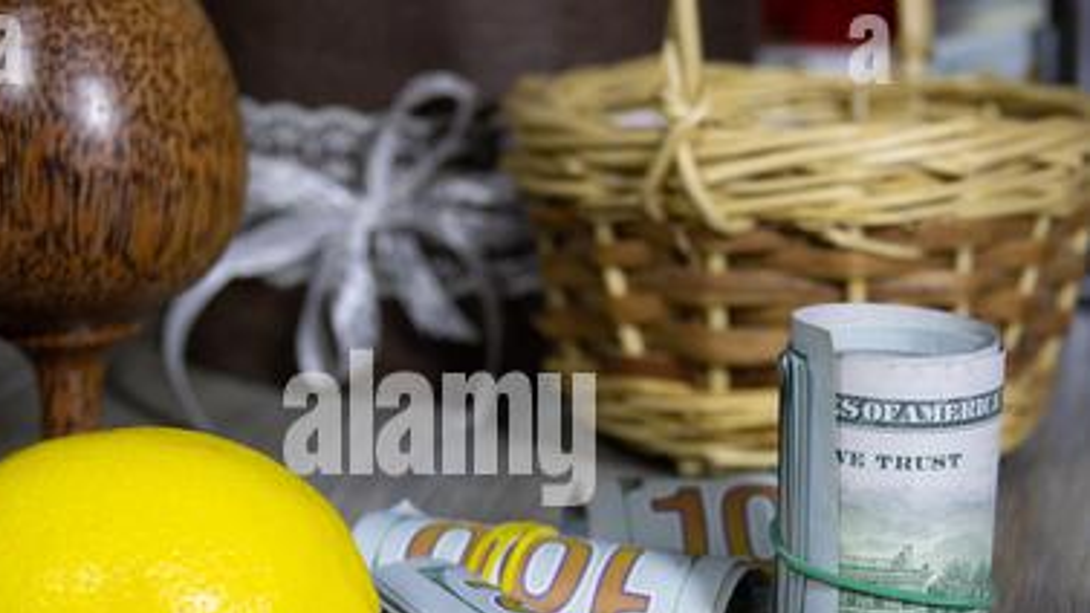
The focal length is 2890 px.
How wide is the white ribbon bow, so I know how far to open the claw?
[1] 8.4 centimetres
[2] 2.3 centimetres
[3] 16.1 centimetres
[4] 4.3 centimetres
=> 1
Please give distance of the roll of banknotes located at (x=886, y=536) from the white ribbon bow located at (x=365, y=244).
[1] 10.8 centimetres
[2] 23.6 centimetres
=> 2
Could you check which is nearer to the camera, the white ribbon bow or the roll of banknotes located at (x=886, y=536)?
[1] the white ribbon bow
[2] the roll of banknotes
=> 2
